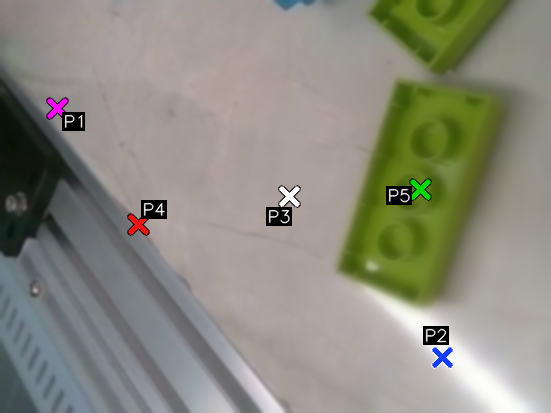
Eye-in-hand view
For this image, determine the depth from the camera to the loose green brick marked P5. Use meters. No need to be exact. 0.20
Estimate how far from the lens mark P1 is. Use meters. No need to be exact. 0.36
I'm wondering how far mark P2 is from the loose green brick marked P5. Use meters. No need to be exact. 0.05
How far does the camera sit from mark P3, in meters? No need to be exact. 0.25
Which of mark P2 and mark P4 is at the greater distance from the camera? mark P4
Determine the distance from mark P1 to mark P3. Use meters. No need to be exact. 0.18
